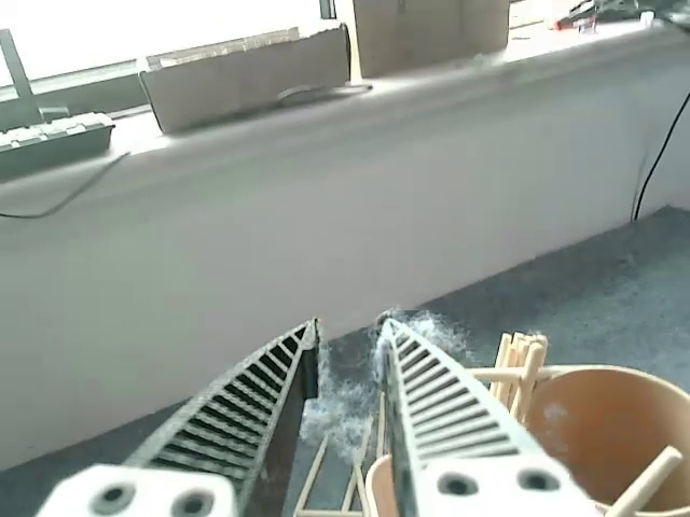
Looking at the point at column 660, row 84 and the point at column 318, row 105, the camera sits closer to the point at column 318, row 105.
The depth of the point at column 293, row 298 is 0.568m.
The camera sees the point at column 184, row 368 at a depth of 0.540m.
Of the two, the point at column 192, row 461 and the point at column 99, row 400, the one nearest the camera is the point at column 192, row 461.
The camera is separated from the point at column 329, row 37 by 0.448m.
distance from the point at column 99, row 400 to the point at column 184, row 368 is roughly 0.088m
